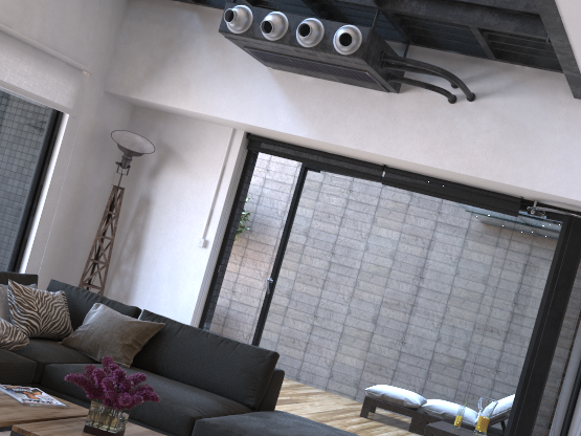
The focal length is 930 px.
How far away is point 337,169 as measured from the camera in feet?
22.0

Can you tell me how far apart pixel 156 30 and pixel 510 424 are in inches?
148

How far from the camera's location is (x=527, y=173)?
224 inches

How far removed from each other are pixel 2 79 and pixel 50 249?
1362mm

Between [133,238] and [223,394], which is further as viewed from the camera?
[133,238]

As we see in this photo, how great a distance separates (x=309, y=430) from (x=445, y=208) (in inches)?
93.8

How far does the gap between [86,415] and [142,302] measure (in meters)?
3.03

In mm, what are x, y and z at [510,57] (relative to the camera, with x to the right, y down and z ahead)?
(1378, -1009, 5784)

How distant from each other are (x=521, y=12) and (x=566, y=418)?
14.6ft

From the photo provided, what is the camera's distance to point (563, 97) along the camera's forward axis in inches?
223

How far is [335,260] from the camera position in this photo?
23.9 feet

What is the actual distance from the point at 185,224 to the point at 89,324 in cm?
157

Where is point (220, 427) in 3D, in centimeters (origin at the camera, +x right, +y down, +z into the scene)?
(-35, 105, 466)

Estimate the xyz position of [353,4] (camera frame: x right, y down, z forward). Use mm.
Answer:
(379, -1270, 5608)

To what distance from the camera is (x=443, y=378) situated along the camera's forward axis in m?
6.45

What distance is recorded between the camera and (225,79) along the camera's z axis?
6638 mm

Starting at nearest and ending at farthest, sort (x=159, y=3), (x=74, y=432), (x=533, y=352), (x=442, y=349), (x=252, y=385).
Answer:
(x=74, y=432)
(x=252, y=385)
(x=533, y=352)
(x=442, y=349)
(x=159, y=3)

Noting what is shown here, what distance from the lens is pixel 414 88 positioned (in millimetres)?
6065

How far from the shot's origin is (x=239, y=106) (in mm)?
6563

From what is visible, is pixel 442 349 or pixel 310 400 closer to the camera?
pixel 442 349

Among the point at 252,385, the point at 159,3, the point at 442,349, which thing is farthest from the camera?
the point at 159,3

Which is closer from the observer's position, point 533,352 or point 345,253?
point 533,352

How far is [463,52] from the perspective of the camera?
233 inches
